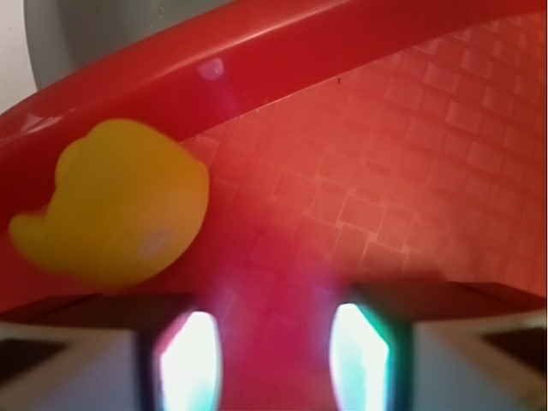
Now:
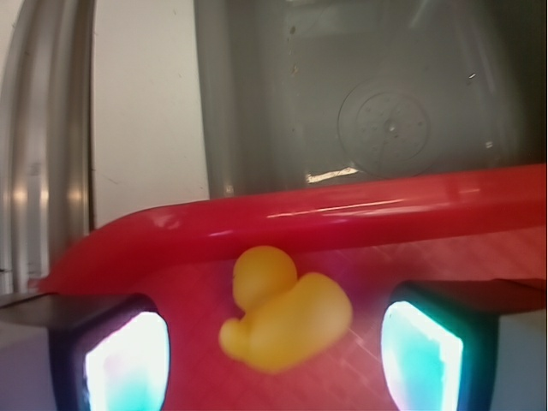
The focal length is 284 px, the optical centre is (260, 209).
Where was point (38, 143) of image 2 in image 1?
out of view
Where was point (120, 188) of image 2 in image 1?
out of view
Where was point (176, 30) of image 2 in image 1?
out of view
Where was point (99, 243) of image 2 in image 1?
out of view
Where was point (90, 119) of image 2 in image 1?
out of view
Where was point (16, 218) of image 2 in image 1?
out of view
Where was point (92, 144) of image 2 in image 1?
out of view
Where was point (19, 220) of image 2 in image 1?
out of view
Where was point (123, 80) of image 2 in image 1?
out of view
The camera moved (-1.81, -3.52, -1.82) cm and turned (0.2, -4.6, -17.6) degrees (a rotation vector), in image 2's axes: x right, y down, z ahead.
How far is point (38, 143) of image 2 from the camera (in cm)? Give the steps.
Same point in image 1: out of view, so can't triangulate
Estimated depth ~ 10.7 cm
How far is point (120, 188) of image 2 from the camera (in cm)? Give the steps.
Same point in image 1: out of view, so can't triangulate
Estimated depth ~ 10.5 cm
